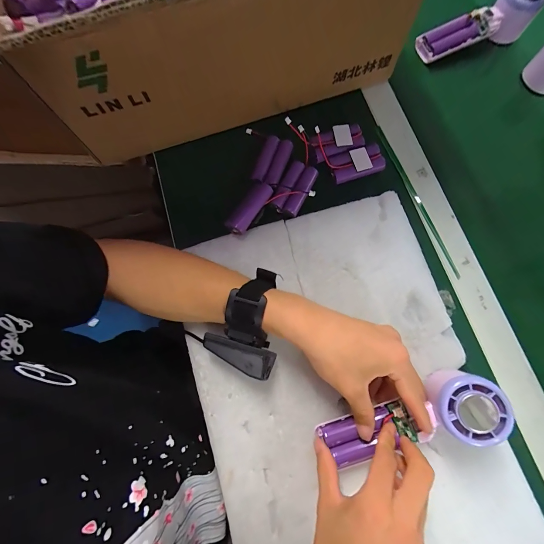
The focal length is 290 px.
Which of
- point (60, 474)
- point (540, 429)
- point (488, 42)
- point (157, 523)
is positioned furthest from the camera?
point (488, 42)

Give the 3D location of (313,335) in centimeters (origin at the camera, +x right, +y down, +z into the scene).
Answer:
(3.5, 5.4, 25.0)

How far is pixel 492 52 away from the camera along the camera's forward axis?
429 mm

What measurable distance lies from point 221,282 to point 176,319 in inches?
2.85

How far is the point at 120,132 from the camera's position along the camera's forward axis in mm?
343

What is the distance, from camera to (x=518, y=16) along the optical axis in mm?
412

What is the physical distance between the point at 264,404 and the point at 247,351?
70 millimetres

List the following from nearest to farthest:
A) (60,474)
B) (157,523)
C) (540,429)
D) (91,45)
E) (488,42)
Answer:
(60,474) → (157,523) → (91,45) → (540,429) → (488,42)

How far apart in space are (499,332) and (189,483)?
14.47 inches

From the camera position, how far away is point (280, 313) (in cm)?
25.8

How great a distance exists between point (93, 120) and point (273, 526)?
441 millimetres

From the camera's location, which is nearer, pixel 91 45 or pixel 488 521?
pixel 91 45

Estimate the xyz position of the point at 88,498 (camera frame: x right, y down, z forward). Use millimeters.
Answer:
(-114, 141, 183)

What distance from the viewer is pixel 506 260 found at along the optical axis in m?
0.50

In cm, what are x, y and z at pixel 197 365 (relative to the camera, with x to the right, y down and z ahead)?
(-7.9, 9.9, 31.3)

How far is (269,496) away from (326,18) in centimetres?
47.3

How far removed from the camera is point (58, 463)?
17.7 centimetres

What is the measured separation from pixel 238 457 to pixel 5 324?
8.95 inches

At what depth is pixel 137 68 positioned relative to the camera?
26.6cm

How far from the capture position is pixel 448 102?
450mm

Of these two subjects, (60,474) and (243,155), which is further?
(243,155)

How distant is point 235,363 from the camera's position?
277 mm

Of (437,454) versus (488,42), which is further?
(488,42)
